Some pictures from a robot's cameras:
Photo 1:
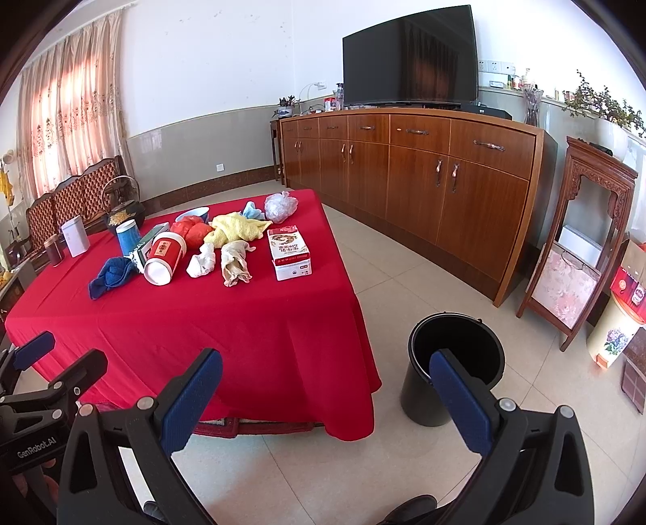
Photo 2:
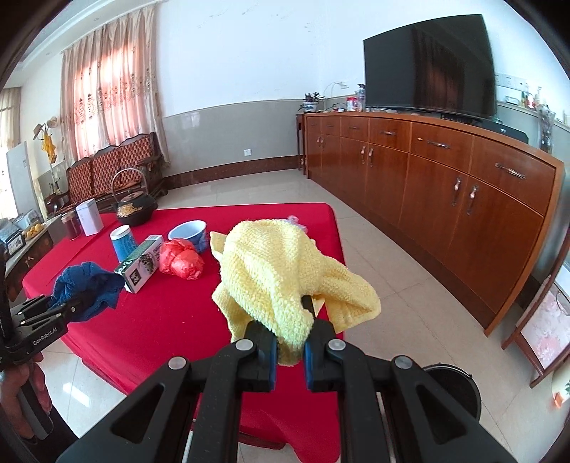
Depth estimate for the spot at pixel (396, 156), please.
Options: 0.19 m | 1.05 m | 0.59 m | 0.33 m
1.05 m

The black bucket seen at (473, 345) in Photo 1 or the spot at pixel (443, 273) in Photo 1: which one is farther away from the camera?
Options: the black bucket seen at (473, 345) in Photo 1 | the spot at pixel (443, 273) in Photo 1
the spot at pixel (443, 273) in Photo 1

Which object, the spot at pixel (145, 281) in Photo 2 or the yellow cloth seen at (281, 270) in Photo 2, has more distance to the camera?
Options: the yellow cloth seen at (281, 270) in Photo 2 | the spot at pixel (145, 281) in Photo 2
the spot at pixel (145, 281) in Photo 2

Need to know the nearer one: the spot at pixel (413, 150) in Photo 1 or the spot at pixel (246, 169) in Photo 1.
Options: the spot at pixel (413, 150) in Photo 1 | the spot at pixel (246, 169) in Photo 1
the spot at pixel (413, 150) in Photo 1

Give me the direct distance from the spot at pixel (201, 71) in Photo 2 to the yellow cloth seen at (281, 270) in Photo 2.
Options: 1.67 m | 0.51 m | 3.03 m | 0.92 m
3.03 m

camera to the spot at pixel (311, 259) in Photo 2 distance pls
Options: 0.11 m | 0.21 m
0.11 m

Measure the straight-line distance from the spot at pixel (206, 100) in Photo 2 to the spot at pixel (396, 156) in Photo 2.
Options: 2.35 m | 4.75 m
2.35 m

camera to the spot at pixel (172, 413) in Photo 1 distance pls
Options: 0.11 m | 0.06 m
0.06 m

